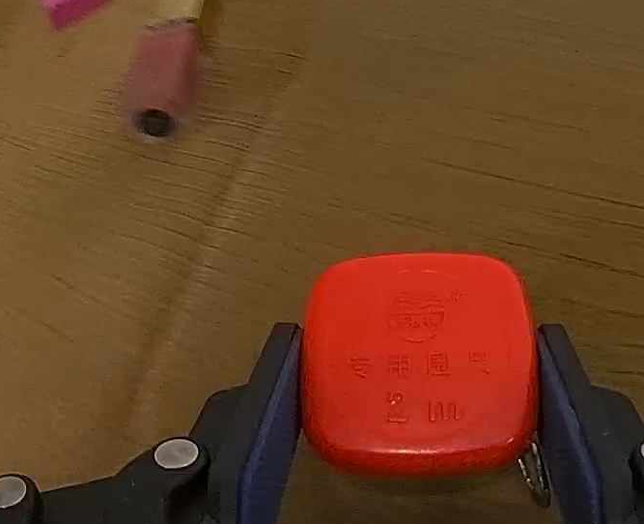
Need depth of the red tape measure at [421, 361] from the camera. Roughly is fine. 0.11 m.
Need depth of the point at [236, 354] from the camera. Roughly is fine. 0.17 m.
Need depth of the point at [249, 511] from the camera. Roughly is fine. 0.08 m.
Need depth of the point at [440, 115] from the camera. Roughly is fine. 0.20 m.
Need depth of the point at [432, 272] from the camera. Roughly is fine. 0.12 m.
